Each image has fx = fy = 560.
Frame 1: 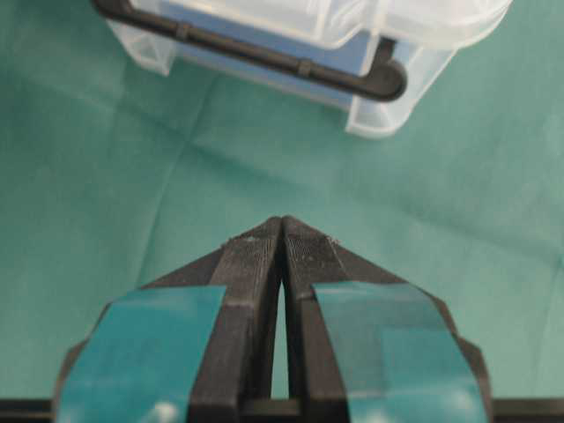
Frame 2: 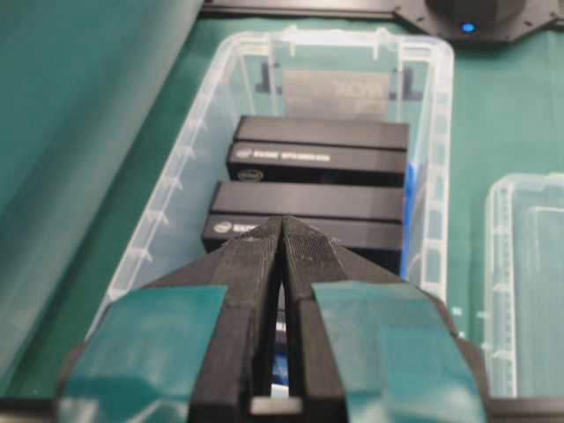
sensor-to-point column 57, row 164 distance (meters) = 0.53
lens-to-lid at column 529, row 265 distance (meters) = 0.50
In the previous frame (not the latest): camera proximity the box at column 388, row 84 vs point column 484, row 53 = box at column 388, row 84
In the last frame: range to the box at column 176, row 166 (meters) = 0.40
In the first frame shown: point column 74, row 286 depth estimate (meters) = 0.35
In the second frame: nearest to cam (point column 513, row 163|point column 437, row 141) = point column 437, row 141
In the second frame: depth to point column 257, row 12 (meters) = 0.81
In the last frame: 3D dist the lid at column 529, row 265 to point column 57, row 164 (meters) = 0.44
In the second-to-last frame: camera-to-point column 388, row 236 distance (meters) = 0.36
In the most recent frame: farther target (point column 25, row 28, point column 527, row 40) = point column 527, row 40
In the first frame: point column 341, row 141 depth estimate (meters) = 0.37
